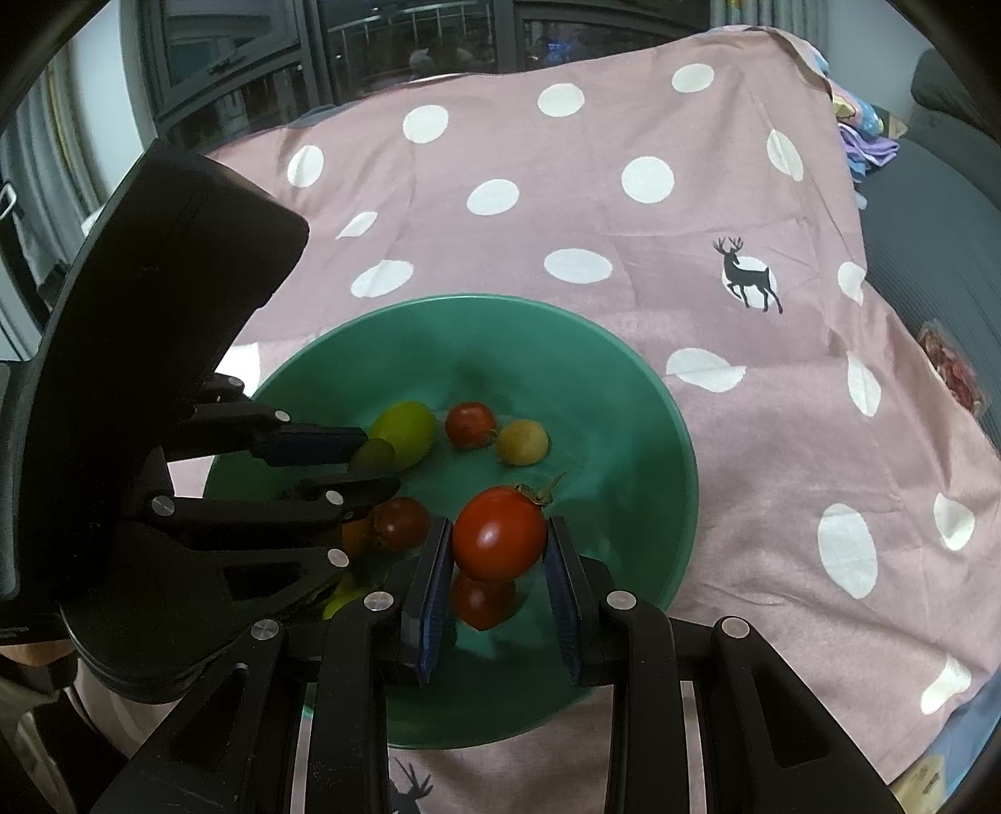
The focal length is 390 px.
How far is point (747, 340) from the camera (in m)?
0.289
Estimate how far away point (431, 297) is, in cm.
20.2
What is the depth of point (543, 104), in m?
0.400
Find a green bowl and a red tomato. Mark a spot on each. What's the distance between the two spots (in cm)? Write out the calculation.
Green bowl: pixel (530, 360), depth ≈ 20.9 cm
Red tomato: pixel (498, 535), depth ≈ 10.2 cm
Gap across the image ≈ 6.9 cm
Depth gap = 20.9 - 10.2 = 10.7 cm
Distance = √(gap across the image² + depth gap²) = √(6.9² + 10.7²) = 12.7 cm
